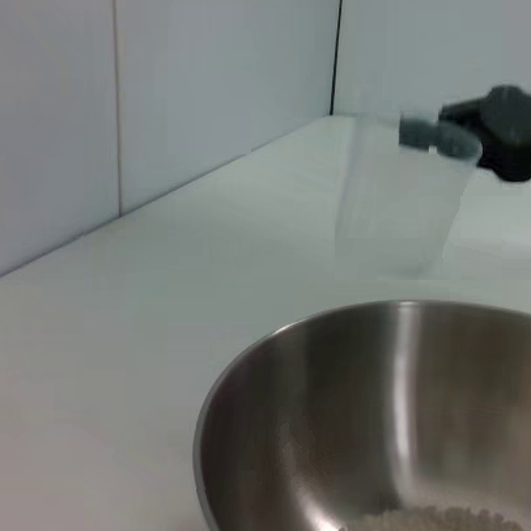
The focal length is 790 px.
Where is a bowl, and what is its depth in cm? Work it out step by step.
Location: (377, 407)
Opposite edges: (431, 302), (431, 505)
Span in the image = 505 - 302 = 203 px
True span: about 9.7 cm
Distance = focal length * true span / span in the image = 790 * 9.7 / 203 = 37.7 cm
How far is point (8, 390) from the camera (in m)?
0.466
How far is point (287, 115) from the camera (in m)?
0.903
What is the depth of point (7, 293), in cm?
56.8
